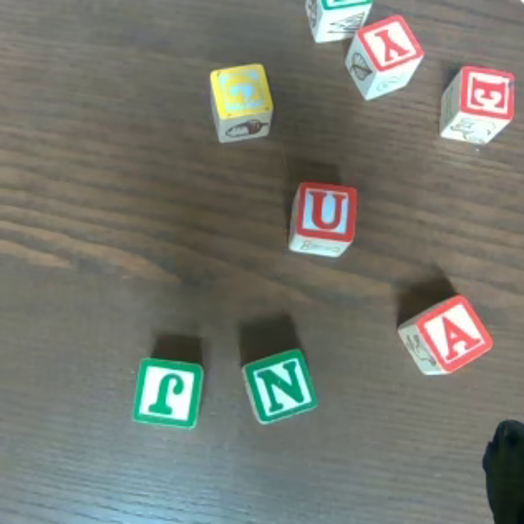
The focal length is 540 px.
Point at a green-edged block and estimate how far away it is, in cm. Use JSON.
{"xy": [282, 393], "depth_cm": 25.6}
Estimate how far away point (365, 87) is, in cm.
32.0
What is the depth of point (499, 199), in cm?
31.5
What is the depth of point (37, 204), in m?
0.31
